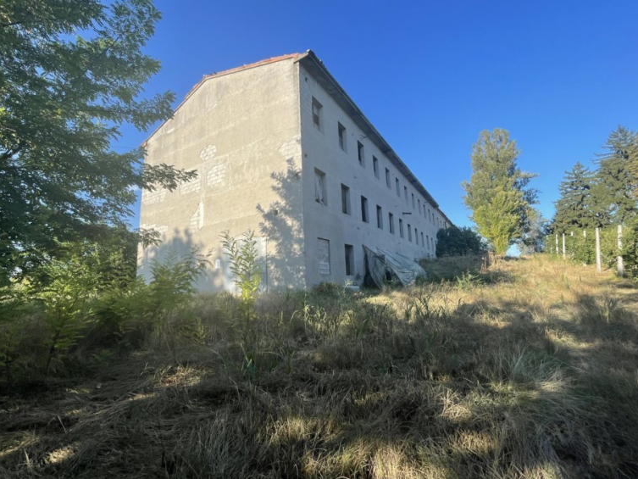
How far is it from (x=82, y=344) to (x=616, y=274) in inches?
604

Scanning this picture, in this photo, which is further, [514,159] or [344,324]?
[514,159]

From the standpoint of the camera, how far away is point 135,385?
112 inches

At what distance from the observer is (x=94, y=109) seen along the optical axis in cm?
609

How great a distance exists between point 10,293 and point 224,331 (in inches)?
92.8

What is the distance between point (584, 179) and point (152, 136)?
25439mm

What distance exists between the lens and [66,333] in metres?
2.87

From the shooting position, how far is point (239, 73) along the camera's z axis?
13.0 m

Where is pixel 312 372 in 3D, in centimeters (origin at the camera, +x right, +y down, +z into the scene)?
(-7, 132, 311)

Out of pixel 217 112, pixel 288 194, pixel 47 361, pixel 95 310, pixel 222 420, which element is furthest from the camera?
pixel 217 112

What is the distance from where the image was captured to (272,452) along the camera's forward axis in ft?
6.27

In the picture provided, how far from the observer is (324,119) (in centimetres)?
1314

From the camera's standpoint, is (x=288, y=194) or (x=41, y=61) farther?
(x=288, y=194)

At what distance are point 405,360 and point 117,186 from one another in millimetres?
6753

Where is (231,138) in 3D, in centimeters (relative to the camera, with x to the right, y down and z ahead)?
(-359, -413, 1265)

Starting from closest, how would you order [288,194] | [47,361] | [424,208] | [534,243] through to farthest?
[47,361], [288,194], [424,208], [534,243]

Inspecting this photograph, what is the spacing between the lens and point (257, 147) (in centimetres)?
1190

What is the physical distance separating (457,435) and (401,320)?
272cm

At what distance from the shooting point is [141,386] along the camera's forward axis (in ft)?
9.24

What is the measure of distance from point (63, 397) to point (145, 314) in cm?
148

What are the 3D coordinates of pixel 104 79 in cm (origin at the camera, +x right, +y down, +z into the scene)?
(-441, -329, 622)

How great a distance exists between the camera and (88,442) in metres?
1.93

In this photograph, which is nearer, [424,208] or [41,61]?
[41,61]
